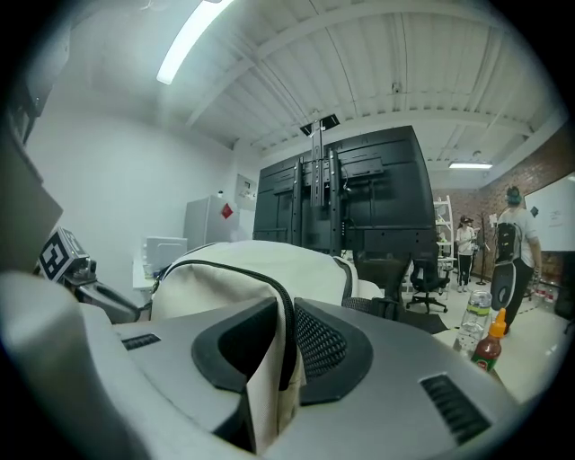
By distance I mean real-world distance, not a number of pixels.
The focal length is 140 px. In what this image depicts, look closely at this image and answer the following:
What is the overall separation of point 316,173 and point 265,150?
2.515 meters

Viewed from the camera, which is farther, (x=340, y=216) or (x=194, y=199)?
(x=194, y=199)

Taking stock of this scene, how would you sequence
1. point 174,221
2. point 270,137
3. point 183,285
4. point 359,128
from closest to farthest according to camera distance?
1. point 183,285
2. point 174,221
3. point 359,128
4. point 270,137

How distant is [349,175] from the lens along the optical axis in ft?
1.991

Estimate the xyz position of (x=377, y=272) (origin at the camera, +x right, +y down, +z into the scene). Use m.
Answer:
(0.849, 0.401, 1.095)

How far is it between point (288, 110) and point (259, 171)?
1295 mm

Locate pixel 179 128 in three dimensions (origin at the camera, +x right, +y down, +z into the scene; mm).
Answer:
(-1709, -1620, 1513)

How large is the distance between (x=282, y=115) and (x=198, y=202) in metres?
1.882

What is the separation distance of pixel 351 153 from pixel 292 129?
6.621ft

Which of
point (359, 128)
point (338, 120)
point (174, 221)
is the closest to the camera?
point (338, 120)

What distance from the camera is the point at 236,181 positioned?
225.7 cm

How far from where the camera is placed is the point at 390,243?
1.714 ft

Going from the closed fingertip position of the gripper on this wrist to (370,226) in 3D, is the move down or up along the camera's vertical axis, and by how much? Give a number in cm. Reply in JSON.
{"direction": "up", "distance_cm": 6.6}

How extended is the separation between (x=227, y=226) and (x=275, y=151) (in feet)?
6.239

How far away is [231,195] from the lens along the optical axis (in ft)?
7.158

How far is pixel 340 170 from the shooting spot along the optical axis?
623 millimetres

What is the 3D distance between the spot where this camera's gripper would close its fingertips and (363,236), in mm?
620

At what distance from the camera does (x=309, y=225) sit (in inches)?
30.97

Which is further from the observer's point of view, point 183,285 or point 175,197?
point 175,197

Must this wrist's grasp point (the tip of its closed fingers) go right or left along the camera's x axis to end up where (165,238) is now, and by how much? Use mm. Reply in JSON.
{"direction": "left", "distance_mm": 870}

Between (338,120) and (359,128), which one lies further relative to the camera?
(359,128)

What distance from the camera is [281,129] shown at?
7.074ft

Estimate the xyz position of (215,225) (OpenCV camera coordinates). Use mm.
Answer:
(-851, -44, 1509)

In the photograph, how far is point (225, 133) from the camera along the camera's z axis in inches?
83.67

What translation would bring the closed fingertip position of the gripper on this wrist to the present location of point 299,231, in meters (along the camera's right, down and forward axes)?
(0.076, -0.044, 0.611)

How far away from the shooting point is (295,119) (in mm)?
1924

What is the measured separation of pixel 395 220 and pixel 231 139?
2.983 m
